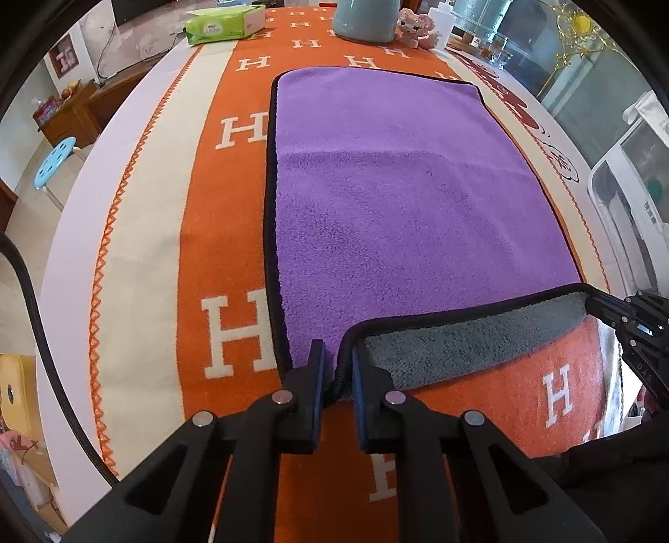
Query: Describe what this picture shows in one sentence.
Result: A black gripper holds the edge of a purple cloth with a grey underside on a table covered in an orange and cream cloth with letter H designs.
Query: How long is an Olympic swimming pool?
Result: An Olympic swimming pool is 50 metres long.
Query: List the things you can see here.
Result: I can see a purple cloth, an orange and cream table cover, black grippers, a green tissue box, a blue-grey container, a pink plush toy, a white bottle and a blue stool.
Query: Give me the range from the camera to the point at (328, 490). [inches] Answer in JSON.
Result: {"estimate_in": 4.3}
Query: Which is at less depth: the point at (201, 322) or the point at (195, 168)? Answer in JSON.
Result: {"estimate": "point at (201, 322)"}
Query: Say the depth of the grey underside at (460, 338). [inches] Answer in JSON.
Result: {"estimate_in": 5.1}
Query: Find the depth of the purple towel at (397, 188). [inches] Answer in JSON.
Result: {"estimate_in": 6.9}
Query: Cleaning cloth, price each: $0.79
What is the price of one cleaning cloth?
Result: One cleaning cloth costs $0.79.
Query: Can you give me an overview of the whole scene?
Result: A table in a room is covered with an orange and cream cloth, and a purple cloth with black edging is spread on top. Black gripper jaws are at the near edge of the purple cloth, where part of it is folded over to show a grey side. Behind it are a green tissue box, a blue-grey container and a pink plush toy, with a blue stool off to the left.
